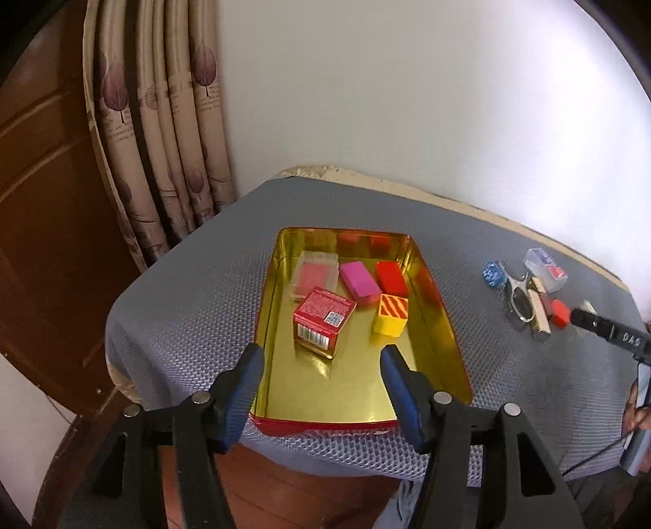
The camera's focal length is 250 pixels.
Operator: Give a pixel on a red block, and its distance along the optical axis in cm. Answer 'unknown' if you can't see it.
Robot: (392, 278), 30 cm
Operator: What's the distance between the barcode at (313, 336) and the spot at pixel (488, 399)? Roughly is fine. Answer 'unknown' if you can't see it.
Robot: Roughly 20 cm
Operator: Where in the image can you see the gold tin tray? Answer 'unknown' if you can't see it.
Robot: (444, 326)
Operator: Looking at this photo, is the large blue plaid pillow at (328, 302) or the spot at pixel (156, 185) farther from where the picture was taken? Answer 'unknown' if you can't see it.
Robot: unknown
